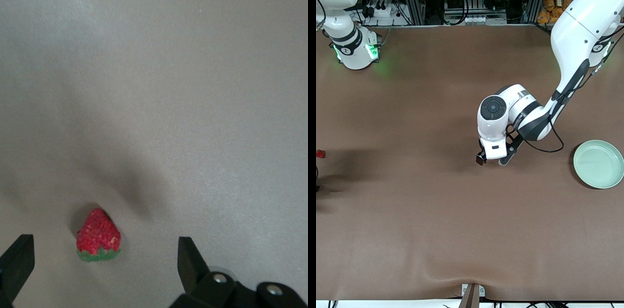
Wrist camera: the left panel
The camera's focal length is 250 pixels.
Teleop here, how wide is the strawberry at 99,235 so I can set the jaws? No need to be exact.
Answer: The strawberry at 99,235 measures 32 mm across.
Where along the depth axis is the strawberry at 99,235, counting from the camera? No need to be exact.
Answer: The z-distance from the camera to the strawberry at 99,235 is 172 mm.
